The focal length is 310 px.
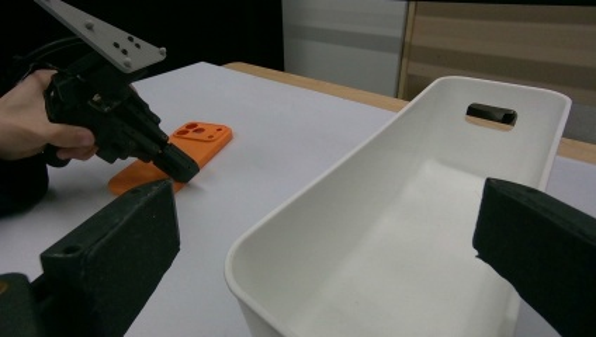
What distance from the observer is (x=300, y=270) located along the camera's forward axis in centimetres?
17.8

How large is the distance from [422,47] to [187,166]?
54.09 inches

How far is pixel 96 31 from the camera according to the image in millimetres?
232

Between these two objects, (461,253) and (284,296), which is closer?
(284,296)

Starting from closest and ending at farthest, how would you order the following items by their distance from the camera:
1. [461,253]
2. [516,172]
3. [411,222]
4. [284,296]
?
[284,296]
[461,253]
[411,222]
[516,172]

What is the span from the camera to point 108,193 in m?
0.319

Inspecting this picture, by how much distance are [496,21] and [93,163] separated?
1.391m

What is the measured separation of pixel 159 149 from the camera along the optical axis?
0.295 metres

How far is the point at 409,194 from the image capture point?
11.30 inches

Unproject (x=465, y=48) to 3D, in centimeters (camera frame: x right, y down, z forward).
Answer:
(70.3, -49.9, 126.4)

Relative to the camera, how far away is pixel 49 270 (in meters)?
0.055

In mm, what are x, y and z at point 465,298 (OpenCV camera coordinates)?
(111, 86, 199)

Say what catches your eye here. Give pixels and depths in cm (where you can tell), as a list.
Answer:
- slot handle [491,111]
- case [200,138]: 37.9 cm
- long white tray [352,153]: 18.1 cm

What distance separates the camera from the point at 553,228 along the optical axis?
0.224 feet

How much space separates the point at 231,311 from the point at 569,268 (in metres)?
0.187

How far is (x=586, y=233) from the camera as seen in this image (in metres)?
0.062

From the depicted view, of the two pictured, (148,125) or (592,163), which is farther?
(592,163)

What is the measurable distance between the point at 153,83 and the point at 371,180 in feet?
1.817
